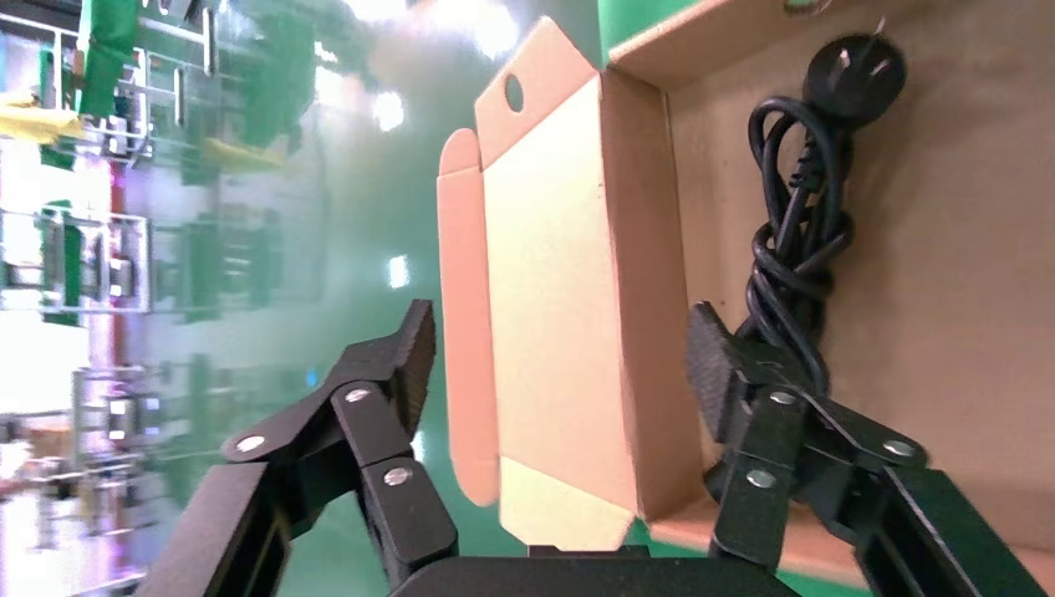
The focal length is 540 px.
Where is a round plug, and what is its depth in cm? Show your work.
Position in the image: (855, 75)
Edges: (819, 51), (893, 102)
Span in pixels = √((893 − 819)² + (102 − 51)²) = 90 px
Actual span ≈ 3.7 cm
Distance from the camera = focal length × actual span ÷ span in pixels = 540 × 3.7 ÷ 90 = 22.2 cm
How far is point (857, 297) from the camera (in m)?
0.246
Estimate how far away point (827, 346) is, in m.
0.253
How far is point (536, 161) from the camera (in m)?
0.367
